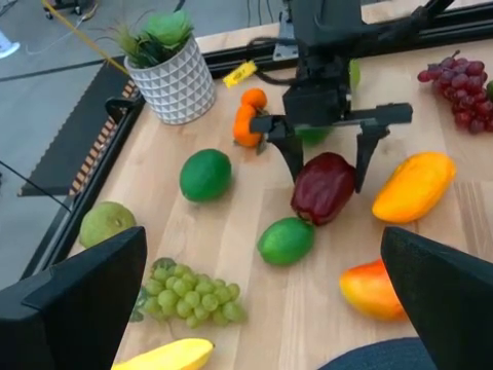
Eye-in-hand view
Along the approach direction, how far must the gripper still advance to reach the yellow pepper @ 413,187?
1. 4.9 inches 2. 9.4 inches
2.
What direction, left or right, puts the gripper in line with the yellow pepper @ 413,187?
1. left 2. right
2.
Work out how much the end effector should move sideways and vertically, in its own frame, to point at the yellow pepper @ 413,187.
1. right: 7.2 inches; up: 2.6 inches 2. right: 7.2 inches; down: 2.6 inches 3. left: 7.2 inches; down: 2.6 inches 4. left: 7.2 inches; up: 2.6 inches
2.
